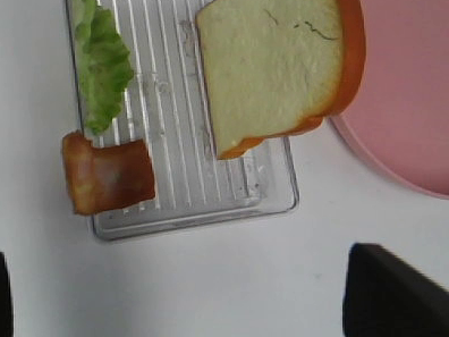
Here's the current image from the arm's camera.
Which horizontal way, in image terms, does the lettuce leaf near (104, 70) need to be moved to align with the gripper? Right.
To get to the pink plate near (442, 116) in this view, which way must the bread slice near (284, 39) slide, left or right? Right.
Does 200 mm of forward motion undershoot the lettuce leaf near (104, 70), in terms of where the gripper's fingertips end up? Yep.
Using the pink plate near (442, 116) as the anchor, which vertical direction in the image is the bread slice near (284, 39)? Answer up or down. Up.
